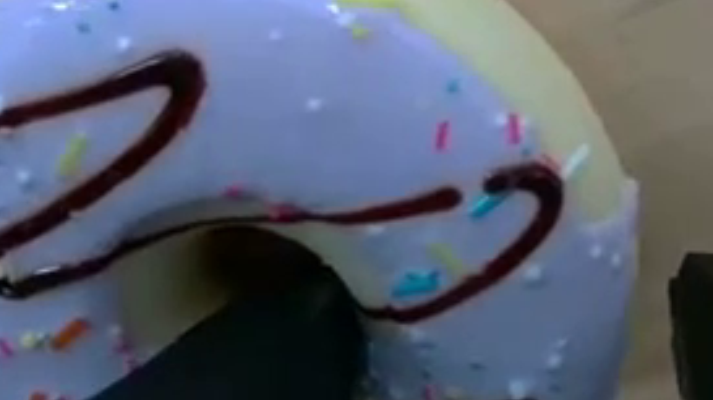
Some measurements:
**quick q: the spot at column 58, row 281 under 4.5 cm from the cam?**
No

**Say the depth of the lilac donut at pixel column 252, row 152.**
7.7 cm

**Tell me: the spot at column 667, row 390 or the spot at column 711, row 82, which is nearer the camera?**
The spot at column 711, row 82

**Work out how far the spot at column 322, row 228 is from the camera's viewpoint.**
8.1 cm

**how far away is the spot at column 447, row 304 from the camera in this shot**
8.3 cm

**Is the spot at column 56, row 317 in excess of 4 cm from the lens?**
Yes

